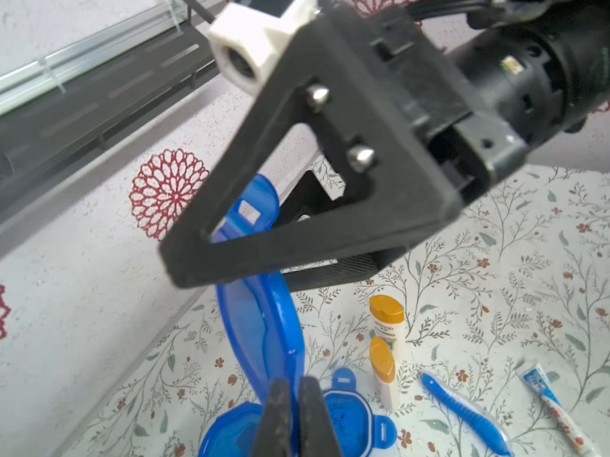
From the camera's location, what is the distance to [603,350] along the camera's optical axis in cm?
36.9

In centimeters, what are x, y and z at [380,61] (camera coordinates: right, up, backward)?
(2.0, 4.2, -8.0)

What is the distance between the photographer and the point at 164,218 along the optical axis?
1.775ft

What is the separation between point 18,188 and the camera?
0.296 metres

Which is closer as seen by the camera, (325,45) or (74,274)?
(325,45)

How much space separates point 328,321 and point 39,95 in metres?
0.478

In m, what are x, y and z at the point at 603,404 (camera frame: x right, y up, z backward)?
(0.331, -0.182, -0.337)

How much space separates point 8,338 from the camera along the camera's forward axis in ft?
1.300

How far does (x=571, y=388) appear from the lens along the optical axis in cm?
35.3

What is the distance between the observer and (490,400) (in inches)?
14.41

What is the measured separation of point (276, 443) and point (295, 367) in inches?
1.37

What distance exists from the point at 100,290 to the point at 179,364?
0.575 ft

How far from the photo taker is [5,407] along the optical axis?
40.9 centimetres

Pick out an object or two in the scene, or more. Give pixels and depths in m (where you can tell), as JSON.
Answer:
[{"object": "table", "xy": [589, 260], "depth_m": 0.446}, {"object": "lid", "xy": [260, 329]}]

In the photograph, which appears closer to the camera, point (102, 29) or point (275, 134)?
point (275, 134)

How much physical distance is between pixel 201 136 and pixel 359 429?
52.0 cm

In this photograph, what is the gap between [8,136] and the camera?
1.029ft

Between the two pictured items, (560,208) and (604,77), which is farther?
(560,208)
